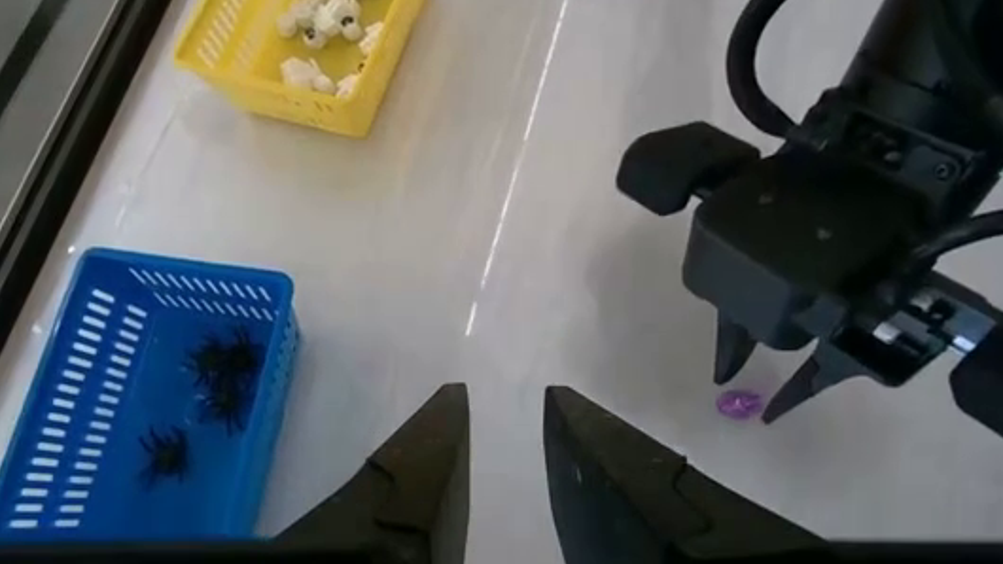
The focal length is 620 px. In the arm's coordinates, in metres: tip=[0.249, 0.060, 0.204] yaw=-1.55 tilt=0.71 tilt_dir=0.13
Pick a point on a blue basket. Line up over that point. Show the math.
Blue basket: at (150, 305)
Spot straight below the gripper: (512, 488)
Offset right in the image ~ -0.197 m
Offset up in the image ~ 0.097 m
Image right, in the arm's axes = (cos(yaw), sin(yaw)) = (cos(-1.55), sin(-1.55)) = (0.021, -1.000)
Image up, in the arm's axes = (-sin(yaw), cos(yaw)) = (1.000, 0.021)
Move = offset right * image right + offset up * image up = -0.197 * (0.021, -1.000) + 0.097 * (1.000, 0.021) = (0.093, 0.199) m
New position = tip + move = (0.249, 0.060) + (0.093, 0.199) = (0.342, 0.259) m
Length of the move = sqrt(0.093**2 + 0.199**2) = 0.220 m
Lined up to begin with (within 0.02 m)? 0.220 >= 0.02, so no
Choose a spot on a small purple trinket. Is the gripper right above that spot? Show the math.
Small purple trinket: at (739, 404)
Spot straight below the gripper: (512, 488)
Offset right in the image ~ 0.115 m
Offset up in the image ~ 0.041 m
Image right, in the arm's axes = (cos(yaw), sin(yaw)) = (cos(-1.55), sin(-1.55)) = (0.021, -1.000)
Image up, in the arm's axes = (-sin(yaw), cos(yaw)) = (1.000, 0.021)
Move = offset right * image right + offset up * image up = 0.115 * (0.021, -1.000) + 0.041 * (1.000, 0.021) = (0.043, -0.114) m
New position = tip + move = (0.249, 0.060) + (0.043, -0.114) = (0.292, -0.054) m
Length of the move = sqrt(0.043**2 + (-0.114)**2) = 0.122 m
Lined up (within 0.02 m)? 0.122 >= 0.02, so no
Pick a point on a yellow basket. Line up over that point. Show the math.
Yellow basket: at (233, 50)
Spot straight below the gripper: (512, 488)
Offset right in the image ~ -0.162 m
Offset up in the image ~ 0.254 m
Image right, in the arm's axes = (cos(yaw), sin(yaw)) = (cos(-1.55), sin(-1.55)) = (0.021, -1.000)
Image up, in the arm's axes = (-sin(yaw), cos(yaw)) = (1.000, 0.021)
Move = offset right * image right + offset up * image up = -0.162 * (0.021, -1.000) + 0.254 * (1.000, 0.021) = (0.251, 0.167) m
New position = tip + move = (0.249, 0.060) + (0.251, 0.167) = (0.500, 0.227) m
Length of the move = sqrt(0.251**2 + 0.167**2) = 0.301 m
Lined up to begin with (within 0.02 m)? 0.301 >= 0.02, so no
